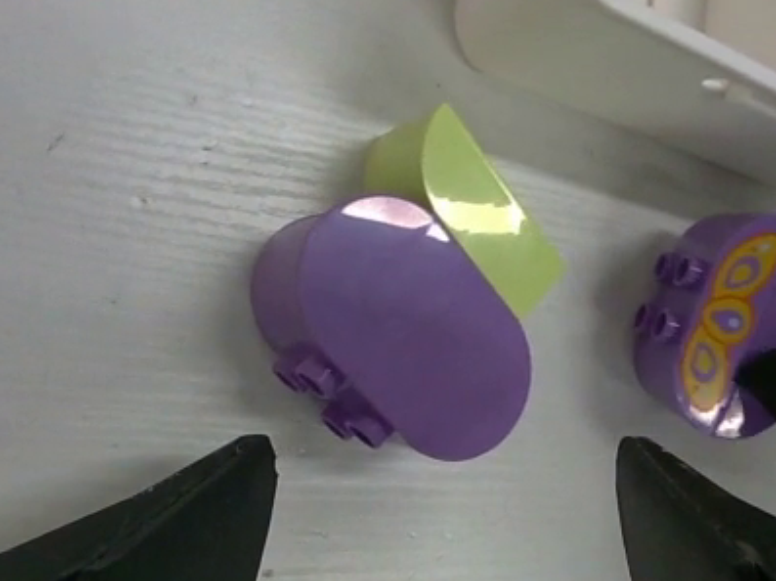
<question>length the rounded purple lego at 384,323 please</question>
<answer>close to 2.5 in</answer>
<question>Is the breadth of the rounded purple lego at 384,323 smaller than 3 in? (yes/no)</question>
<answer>yes</answer>
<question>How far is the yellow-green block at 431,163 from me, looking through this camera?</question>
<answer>6.3 in, roughly.</answer>
